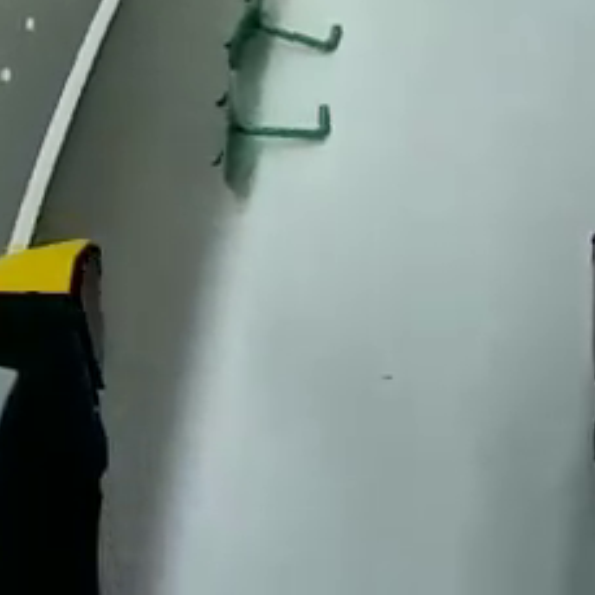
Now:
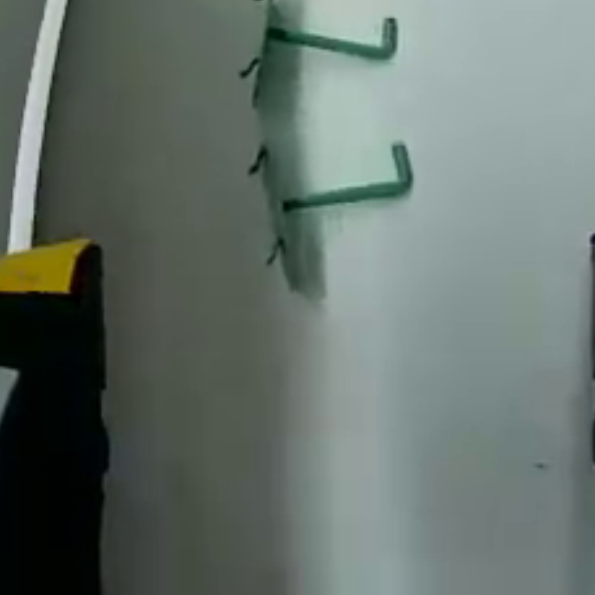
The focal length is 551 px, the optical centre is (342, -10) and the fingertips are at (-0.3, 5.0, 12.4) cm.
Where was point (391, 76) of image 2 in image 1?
[331, 62]
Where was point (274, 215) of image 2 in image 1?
[225, 135]
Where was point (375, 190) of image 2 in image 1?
[300, 132]
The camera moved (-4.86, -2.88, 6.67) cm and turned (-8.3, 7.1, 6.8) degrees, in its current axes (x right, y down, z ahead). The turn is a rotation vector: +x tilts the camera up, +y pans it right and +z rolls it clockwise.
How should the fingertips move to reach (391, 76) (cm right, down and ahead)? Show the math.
In image 1: (331, 62)
Lens distortion: small
Without the rotation = (331, 62) rotated by (8.3, -7.1, -6.8) degrees = (267, -13)
Disparity in x = 267 - 391 = -124 px
Pixels from centre = 267 - 342 = -75 px
Depth = (focal length * move right - pixels from centre * move ahead) / disparity = (551 * (-4.86) - (-75) * 6.67) / (-124) = (-2677.86 - (-500.25)) / (-124) = -2177.61 / (-124) = 17.6 cm
Right of the camera = (x - centre x) * depth / focal length = (391 - 342) * 17.6 / 551 = 1.6 cm
Down from the camera = (y - centre y) * depth / focal length = (76 - (-10)) * 17.6 / 551 = 2.7 cm
From the fingertips = (right, down, depth) - fingertips = (1.6, 2.7, 17.6) - (-0.3, 5.0, 12.4) = (1.9, -2.3, 5.2) cm
Between the fingers? no
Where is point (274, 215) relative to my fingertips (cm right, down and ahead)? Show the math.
In image 1: (225, 135)
Lens distortion: significant, but it mostly cancels in the depth
Without the rotation = (225, 135) rotated by (8.3, -7.1, -6.8) degrees = (170, 72)
Disparity in y = 72 - 215 = -143 px
Pixels from centre = 72 - (-10) = 82 px
Depth = (focal length * move down - pixels from centre * move ahead) / disparity = (551 * (-2.88) - 82 * 6.67) / (-143) = (-1586.88 - 546.94) / (-143) = -2133.82 / (-143) = 14.9 cm
Right of the camera: about -2.0 cm
Down from the camera: about 6.5 cm
From the fingertips = (right, down, depth) - fingertips = (-2.0, 6.5, 14.9) - (-0.3, 5.0, 12.4) = (-1.7, 1.5, 2.5) cm
Between the fingers? no
